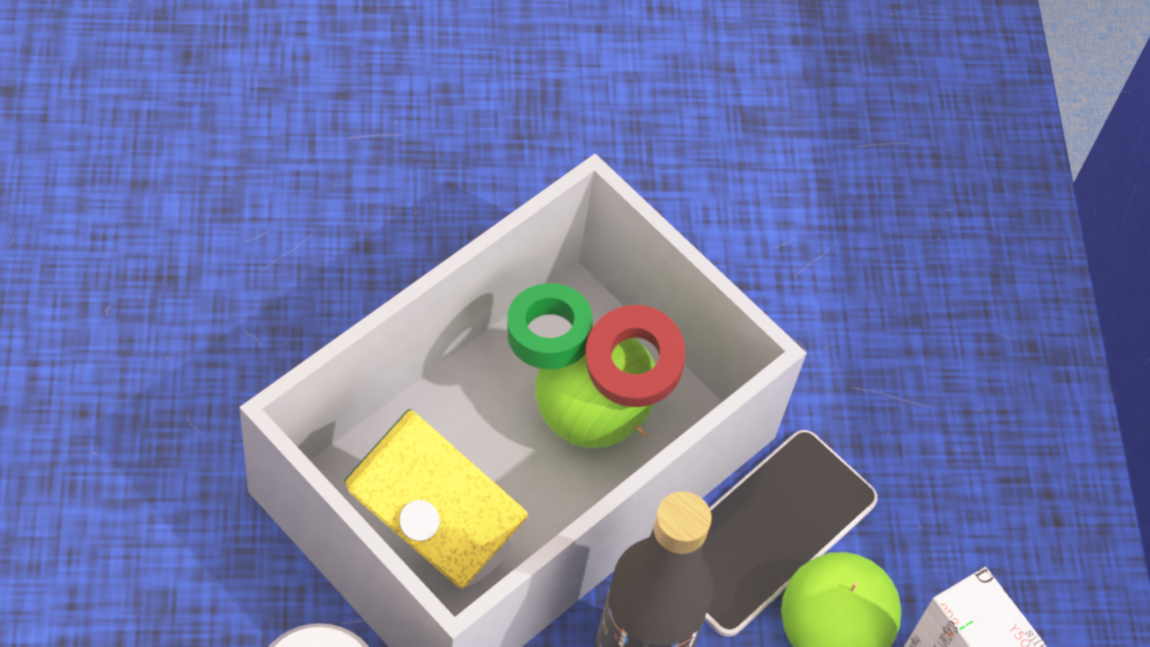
How far is the surface at (124, 392) located from the phone located at (779, 526)? Use a full sentence.
=> The surface at (124, 392) and the phone located at (779, 526) are 0.45 m apart.
Estimate depth: the sponge located at (444, 486). Use a full sentence.
=> The range from the camera to the sponge located at (444, 486) is 1.32 m.
Could you work out the distance between the surface at (624, 168) and the sponge located at (444, 486)? Use a full sentence.
=> The distance separating the surface at (624, 168) and the sponge located at (444, 486) is roughly 0.35 m.
Tell me the distance from the viewpoint to the phone located at (779, 526). Use a full sentence.
=> From the lens, the phone located at (779, 526) is about 1.42 m away.
What's the 3D distance the surface at (417, 332) to the surface at (572, 330)? Use a full sentence.
=> The segment joining the surface at (417, 332) and the surface at (572, 330) has a length of 0.10 m.
Distance of the surface at (576, 276) from the lens? Use a full sentence.
=> In this image, the depth of the surface at (576, 276) is roughly 1.51 m.
The surface at (819, 511) — depth? Use a full sentence.
=> The depth at the surface at (819, 511) is 1.43 m.
